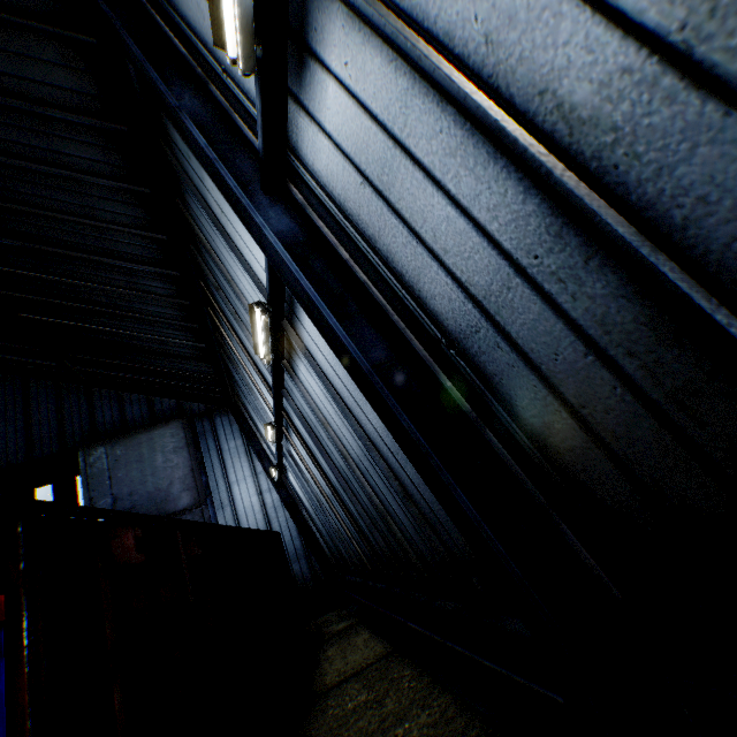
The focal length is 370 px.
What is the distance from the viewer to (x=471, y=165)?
6.77 ft

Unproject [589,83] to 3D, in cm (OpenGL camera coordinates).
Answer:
(88, 114, -148)

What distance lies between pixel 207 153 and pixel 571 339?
3.89 meters

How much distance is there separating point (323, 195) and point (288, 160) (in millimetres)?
636

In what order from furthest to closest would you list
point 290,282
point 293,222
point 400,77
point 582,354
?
point 293,222, point 290,282, point 400,77, point 582,354

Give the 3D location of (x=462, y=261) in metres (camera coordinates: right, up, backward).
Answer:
(0.62, 0.71, -2.44)

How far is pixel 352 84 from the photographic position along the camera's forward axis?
252 cm

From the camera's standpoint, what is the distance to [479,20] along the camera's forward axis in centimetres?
170

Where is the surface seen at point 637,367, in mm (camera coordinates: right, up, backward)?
(1333, 3, -1826)

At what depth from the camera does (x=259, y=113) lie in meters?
3.19

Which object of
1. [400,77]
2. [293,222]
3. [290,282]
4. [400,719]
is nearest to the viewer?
[400,77]

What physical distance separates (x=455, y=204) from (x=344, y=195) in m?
1.26

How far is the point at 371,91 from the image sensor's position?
2.41 metres

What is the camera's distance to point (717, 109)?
1229 mm

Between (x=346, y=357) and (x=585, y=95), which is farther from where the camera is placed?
(x=346, y=357)

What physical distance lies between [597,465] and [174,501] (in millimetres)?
18238

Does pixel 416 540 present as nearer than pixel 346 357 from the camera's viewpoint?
No

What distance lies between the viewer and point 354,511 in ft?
28.1

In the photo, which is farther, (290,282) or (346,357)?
(290,282)

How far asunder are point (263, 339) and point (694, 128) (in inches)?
220

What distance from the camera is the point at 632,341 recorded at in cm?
179

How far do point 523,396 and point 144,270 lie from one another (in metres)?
11.9

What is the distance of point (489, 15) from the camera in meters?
1.65
